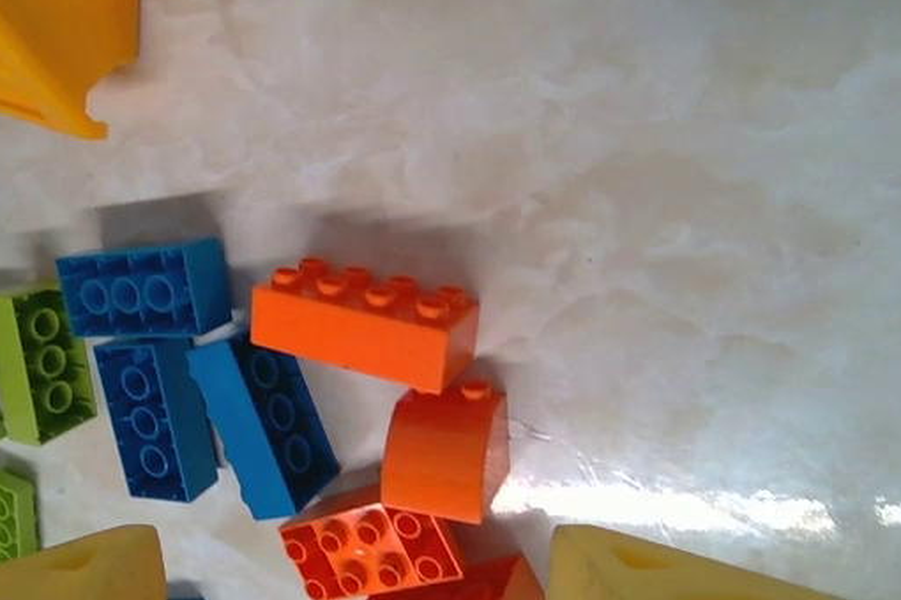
am I lined up on the orange legos to within 9.4 mm
Yes or no? -> no
Distance of the orange legos from the lens? -> around 199 mm
